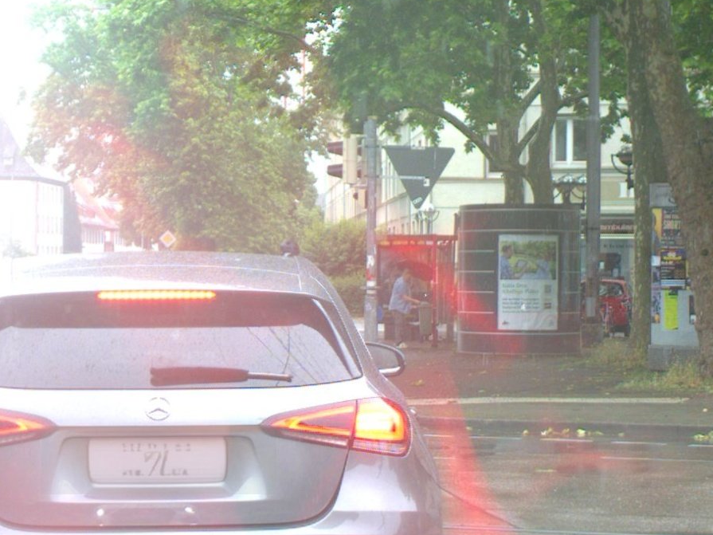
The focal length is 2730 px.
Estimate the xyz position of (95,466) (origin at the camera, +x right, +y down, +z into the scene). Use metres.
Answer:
(-0.75, 0.57, 7.87)

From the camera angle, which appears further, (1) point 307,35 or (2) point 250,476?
(1) point 307,35

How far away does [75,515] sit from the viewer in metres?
7.86

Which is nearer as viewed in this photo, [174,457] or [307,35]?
[174,457]

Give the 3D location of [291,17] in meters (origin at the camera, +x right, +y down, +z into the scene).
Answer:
(-1.34, -5.15, 56.72)

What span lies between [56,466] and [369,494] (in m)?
0.91

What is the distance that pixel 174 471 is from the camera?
7951mm

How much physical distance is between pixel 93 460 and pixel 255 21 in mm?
53532

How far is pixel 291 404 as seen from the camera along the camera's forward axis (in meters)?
7.94

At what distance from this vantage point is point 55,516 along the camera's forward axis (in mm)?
7858

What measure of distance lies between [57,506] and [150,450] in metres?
0.31

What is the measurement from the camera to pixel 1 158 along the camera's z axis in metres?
7.91

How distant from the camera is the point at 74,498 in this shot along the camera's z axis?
7888mm

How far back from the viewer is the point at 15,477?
7.84m

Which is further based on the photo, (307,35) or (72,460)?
(307,35)

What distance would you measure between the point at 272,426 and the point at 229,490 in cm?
25

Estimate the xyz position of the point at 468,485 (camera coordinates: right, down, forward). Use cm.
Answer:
(32, 62, 790)

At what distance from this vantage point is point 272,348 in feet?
25.9

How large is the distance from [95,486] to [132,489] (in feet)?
0.39

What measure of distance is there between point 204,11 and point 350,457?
1950 inches

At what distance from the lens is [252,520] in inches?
309
